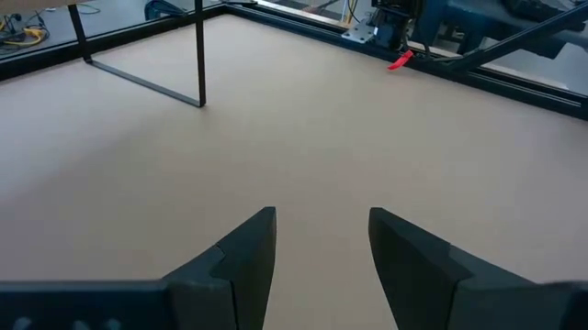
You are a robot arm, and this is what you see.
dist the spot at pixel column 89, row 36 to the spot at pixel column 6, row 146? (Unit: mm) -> 239 mm
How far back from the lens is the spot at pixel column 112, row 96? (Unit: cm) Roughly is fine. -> 36 cm
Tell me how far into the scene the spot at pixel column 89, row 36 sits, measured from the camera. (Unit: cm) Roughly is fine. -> 44 cm
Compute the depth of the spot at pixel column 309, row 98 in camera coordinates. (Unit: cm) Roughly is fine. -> 42 cm
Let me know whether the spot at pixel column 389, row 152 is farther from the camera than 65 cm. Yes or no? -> No
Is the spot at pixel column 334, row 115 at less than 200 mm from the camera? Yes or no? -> No
